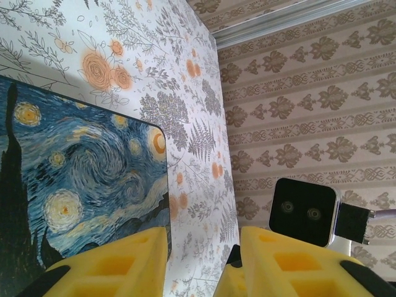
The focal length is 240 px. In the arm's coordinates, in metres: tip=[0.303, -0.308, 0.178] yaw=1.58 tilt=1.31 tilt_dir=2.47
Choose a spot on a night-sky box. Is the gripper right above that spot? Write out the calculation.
Night-sky box: at (93, 185)
Spot straight below the gripper: (54, 241)
Offset right in the picture: about 0.018 m
Offset up in the picture: about 0.035 m
Picture right, in the arm's axes = (cos(yaw), sin(yaw)) = (cos(1.58), sin(1.58)) = (-0.009, 1.000)
Picture up, in the arm's axes = (-sin(yaw), cos(yaw)) = (-1.000, -0.009)
Move = offset right * picture right + offset up * picture up = 0.018 * (-0.009, 1.000) + 0.035 * (-1.000, -0.009) = (-0.035, 0.018) m
Goal = tip + move = (0.303, -0.308) + (-0.035, 0.018) = (0.268, -0.290) m
Length of the move = sqrt((-0.035)^2 + 0.018^2) = 0.039 m
Lined up (within 0.02 m)? 0.039 >= 0.02, so no
